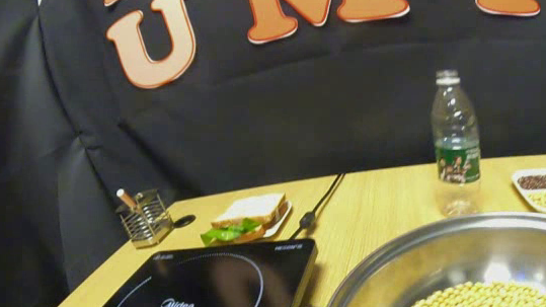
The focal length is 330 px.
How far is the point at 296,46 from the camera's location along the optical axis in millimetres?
691

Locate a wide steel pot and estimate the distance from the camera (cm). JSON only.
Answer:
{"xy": [447, 266], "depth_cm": 23.4}

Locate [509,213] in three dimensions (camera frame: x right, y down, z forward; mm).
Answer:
(202, 46, 222)

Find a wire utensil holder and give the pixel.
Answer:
(144, 216)

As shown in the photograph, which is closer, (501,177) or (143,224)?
(501,177)

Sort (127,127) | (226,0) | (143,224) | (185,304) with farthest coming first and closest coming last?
(127,127), (226,0), (143,224), (185,304)

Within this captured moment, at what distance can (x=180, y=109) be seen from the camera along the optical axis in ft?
2.68

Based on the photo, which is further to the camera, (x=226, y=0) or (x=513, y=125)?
(x=226, y=0)

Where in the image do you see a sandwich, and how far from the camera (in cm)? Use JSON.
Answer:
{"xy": [247, 216], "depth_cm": 47.3}

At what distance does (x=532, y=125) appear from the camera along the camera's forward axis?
55.5cm

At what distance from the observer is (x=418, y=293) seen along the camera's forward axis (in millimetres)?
227

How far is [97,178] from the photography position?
0.91 m

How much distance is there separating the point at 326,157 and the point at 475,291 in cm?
54.8

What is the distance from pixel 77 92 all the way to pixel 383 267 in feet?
3.16

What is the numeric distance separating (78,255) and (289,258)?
84.3 cm

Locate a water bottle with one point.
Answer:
(456, 139)

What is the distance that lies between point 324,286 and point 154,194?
1.349ft

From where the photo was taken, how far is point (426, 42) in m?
0.60

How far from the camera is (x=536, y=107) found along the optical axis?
0.54 m

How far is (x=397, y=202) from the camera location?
484 mm

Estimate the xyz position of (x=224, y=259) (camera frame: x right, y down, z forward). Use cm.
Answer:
(-5.8, 13.4, 34.8)

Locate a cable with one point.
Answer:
(309, 220)
